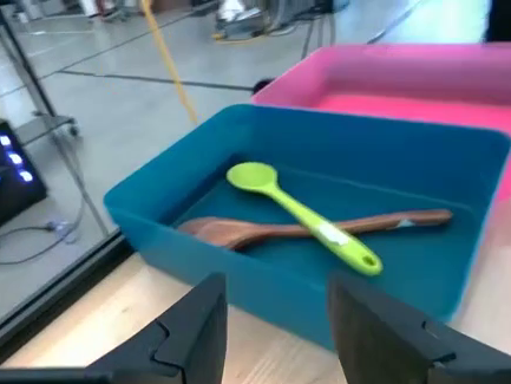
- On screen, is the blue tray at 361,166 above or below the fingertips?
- above
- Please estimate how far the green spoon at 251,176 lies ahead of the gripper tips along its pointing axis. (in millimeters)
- 268 millimeters
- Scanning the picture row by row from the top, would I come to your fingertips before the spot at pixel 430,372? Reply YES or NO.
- YES
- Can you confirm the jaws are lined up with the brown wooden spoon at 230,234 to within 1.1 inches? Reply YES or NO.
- NO
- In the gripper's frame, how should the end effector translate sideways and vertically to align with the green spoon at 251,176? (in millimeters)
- 3 millimeters to the right; 36 millimeters down
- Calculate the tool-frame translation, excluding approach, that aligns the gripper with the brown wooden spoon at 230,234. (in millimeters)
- 17 millimeters to the left; 64 millimeters down
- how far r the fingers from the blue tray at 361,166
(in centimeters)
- 26.7 centimeters
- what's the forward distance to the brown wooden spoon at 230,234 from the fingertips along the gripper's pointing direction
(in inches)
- 7.5 inches
